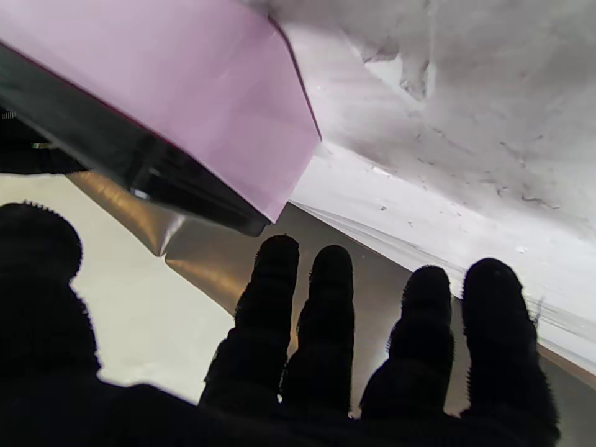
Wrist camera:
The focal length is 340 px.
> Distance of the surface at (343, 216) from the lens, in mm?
Somewhere near 389 millimetres.
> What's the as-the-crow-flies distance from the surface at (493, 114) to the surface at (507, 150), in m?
approx 0.019 metres
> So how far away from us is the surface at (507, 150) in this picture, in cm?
About 12.0 centimetres.
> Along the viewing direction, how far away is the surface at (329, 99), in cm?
Depth: 16.3 centimetres.
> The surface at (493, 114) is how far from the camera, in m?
I'd say 0.109 metres.
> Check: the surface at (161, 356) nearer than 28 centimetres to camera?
no
